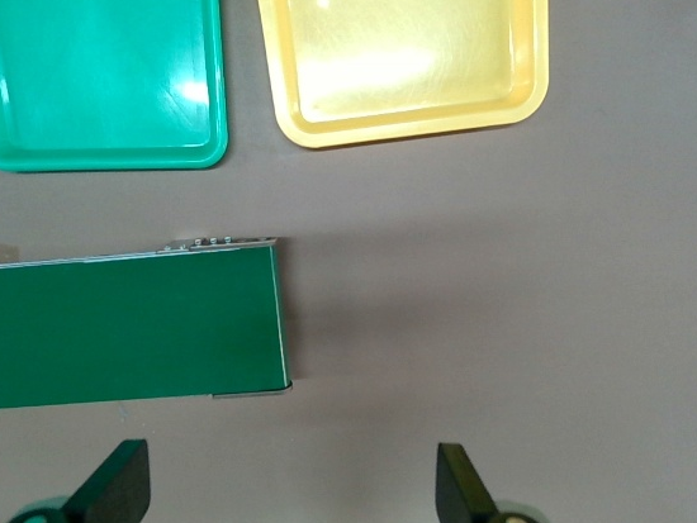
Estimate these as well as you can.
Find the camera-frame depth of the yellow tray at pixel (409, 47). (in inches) 19.4in
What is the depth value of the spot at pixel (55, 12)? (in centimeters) 47.5cm
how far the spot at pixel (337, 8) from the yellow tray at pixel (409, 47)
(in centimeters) 8.0cm
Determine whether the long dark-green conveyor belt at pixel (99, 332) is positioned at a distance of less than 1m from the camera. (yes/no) yes
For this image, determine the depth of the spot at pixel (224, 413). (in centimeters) 57.8cm
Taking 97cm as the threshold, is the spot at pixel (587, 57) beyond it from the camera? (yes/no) no
